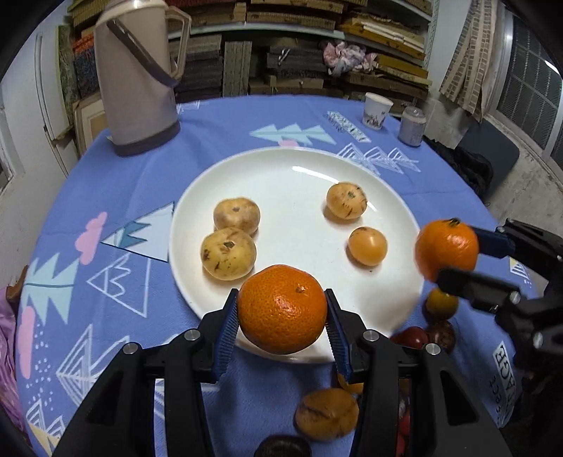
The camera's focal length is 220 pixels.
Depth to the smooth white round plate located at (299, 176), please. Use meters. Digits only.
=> 0.28
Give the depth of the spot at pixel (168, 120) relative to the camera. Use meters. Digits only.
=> 0.34
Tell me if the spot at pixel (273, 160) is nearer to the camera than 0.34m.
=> yes
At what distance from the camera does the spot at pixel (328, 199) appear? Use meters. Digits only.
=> 0.23
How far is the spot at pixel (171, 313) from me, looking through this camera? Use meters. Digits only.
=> 0.17
